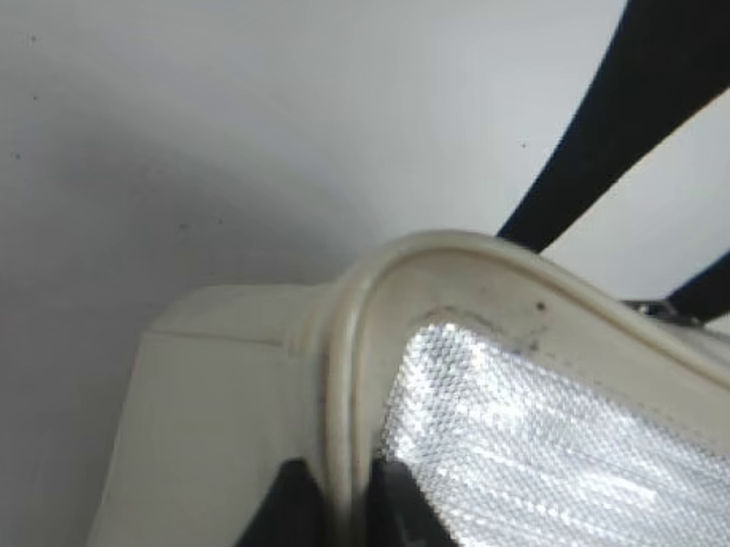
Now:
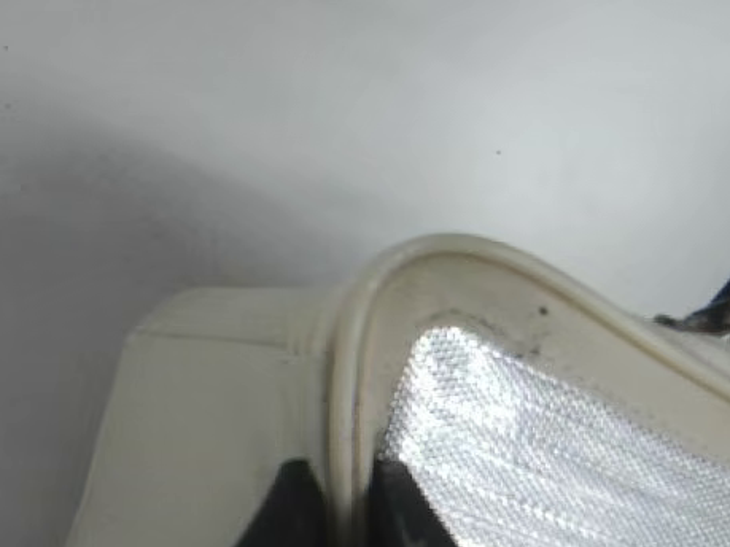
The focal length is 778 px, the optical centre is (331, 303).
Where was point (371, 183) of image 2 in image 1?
[394, 176]
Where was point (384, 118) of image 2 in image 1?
[407, 110]
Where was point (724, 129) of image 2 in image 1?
out of view
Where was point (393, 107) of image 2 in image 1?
[416, 99]
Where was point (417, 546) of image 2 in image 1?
on the gripper
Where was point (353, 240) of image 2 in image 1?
[376, 233]
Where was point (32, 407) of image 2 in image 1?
[57, 397]
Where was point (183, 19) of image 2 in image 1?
[208, 11]
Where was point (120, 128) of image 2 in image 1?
[144, 119]
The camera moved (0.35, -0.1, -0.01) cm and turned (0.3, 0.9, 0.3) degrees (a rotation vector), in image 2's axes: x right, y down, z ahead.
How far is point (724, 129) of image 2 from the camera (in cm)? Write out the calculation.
Same point in image 1: out of view, so can't triangulate
Estimated depth ≈ 37.0 cm
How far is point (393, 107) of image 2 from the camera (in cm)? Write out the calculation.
Same point in image 1: (416, 99)
Lens distortion: small
With the camera's turn undone = (416, 99) rotated by (-0.3, -0.9, -0.3) degrees = (402, 103)
Shift in x = 402 − 393 = 9 px, too small to triangulate
Estimated depth ≈ 30.7 cm
